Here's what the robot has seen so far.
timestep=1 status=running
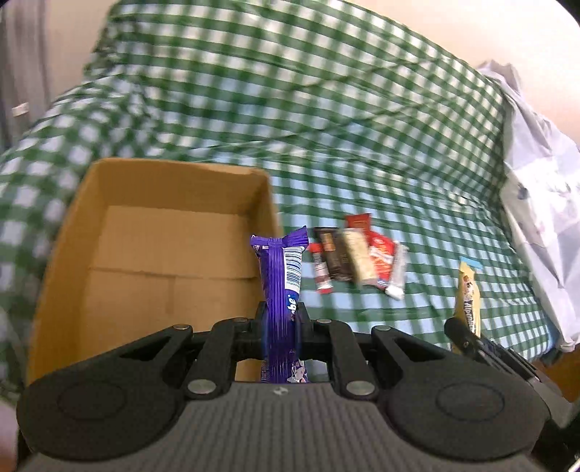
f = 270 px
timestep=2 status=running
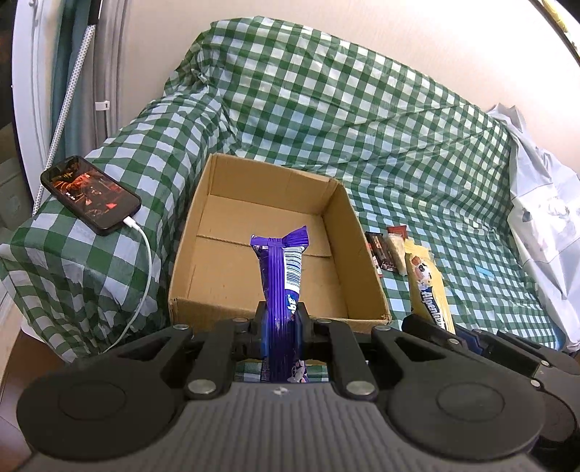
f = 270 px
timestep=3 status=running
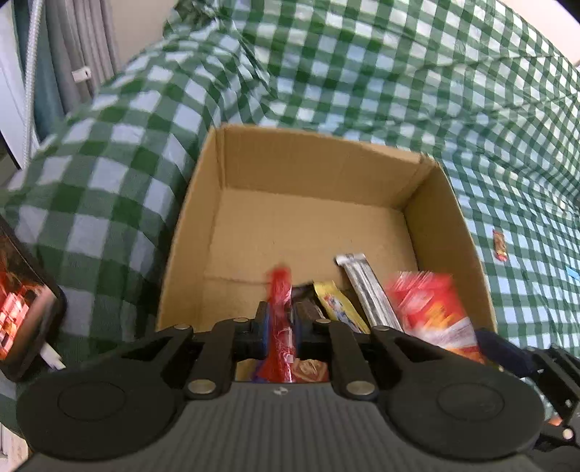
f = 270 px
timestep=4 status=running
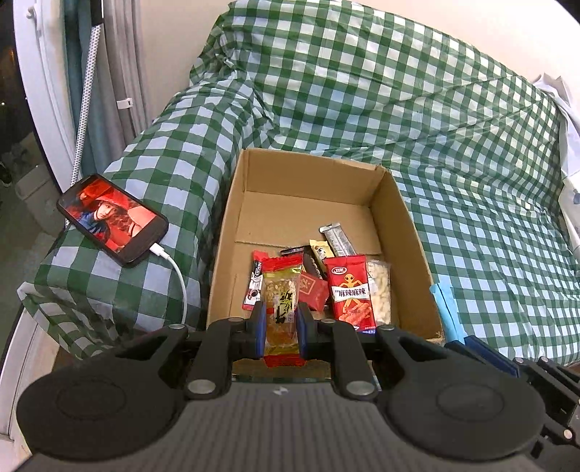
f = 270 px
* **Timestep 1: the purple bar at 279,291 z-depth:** 142 millimeters
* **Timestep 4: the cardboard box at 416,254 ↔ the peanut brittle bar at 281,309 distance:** 299 millimeters
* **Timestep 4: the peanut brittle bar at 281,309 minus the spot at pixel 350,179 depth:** -355 millimeters
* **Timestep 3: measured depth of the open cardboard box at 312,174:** 328 millimeters
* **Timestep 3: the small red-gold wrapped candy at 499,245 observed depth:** 394 millimeters
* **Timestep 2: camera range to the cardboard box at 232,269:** 442 millimeters
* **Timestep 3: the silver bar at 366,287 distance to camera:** 278 millimeters
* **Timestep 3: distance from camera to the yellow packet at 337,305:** 260 millimeters
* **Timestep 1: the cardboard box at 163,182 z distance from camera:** 394 millimeters
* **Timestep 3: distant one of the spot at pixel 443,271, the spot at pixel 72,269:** The spot at pixel 443,271
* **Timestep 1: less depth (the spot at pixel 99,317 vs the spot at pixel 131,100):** The spot at pixel 99,317
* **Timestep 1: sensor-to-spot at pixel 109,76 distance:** 426 millimeters
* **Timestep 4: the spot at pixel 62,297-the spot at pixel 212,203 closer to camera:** The spot at pixel 62,297
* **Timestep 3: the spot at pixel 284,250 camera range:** 314 millimeters
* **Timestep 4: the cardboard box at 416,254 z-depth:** 364 millimeters
